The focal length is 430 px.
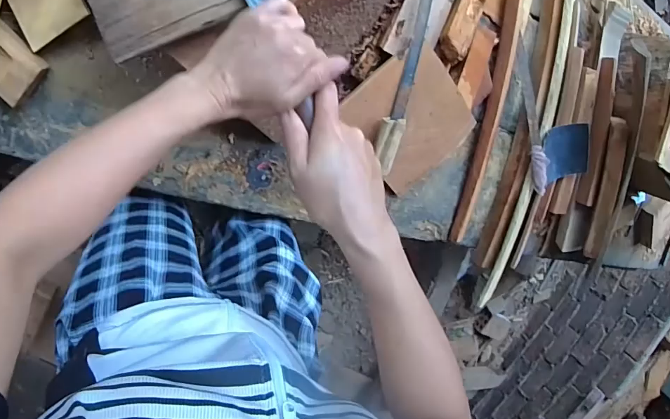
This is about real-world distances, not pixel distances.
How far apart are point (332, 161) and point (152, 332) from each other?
0.230 m

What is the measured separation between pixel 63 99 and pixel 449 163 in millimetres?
632

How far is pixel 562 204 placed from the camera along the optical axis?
32.05 inches

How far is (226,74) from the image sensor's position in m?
0.332

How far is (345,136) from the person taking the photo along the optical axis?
0.356 metres

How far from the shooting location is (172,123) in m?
0.300

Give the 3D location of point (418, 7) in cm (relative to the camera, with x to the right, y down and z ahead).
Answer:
(13.3, -28.2, 57.1)

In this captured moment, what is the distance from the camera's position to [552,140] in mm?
724

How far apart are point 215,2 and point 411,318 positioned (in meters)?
0.328

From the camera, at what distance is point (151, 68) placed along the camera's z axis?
0.532 meters

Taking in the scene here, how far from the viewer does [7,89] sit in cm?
42.2

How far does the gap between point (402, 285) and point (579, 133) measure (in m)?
0.590

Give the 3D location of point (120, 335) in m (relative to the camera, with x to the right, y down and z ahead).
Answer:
(-0.195, 0.128, 0.363)

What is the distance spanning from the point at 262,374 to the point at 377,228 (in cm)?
14.8

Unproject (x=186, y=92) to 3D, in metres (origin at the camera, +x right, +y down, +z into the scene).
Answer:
(-0.116, -0.092, 0.317)

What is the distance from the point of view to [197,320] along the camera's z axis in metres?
0.395

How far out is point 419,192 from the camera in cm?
73.9
